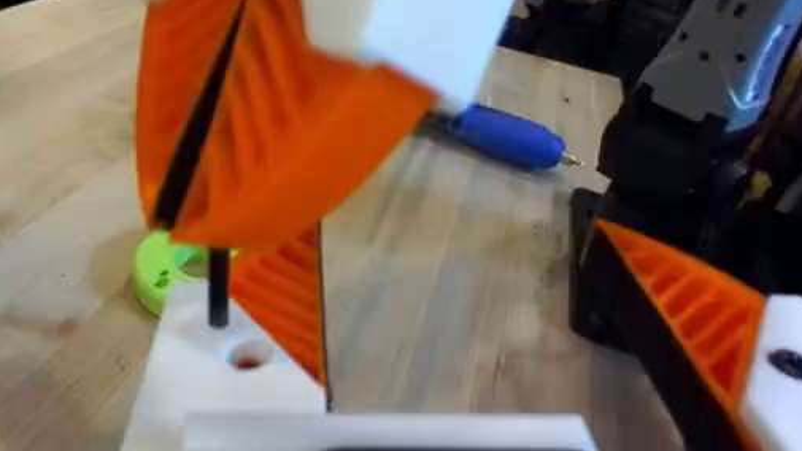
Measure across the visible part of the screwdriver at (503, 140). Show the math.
Actual span ≈ 4.8 cm
Edge pixels: (497, 159), (512, 114)
Span in the image = √((512 − 497)² + (159 − 114)²) = 47 px
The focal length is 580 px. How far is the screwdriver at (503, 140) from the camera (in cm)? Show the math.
Distance = focal length × actual span / span in the image = 580 × 4.8 / 47 = 59.2 cm
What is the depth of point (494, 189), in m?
0.554
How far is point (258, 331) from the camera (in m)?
0.142
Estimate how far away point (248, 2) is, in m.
0.131
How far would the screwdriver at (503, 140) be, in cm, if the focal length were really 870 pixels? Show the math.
Distance = focal length × actual span / span in the image = 870 × 4.8 / 47 = 88.9 cm
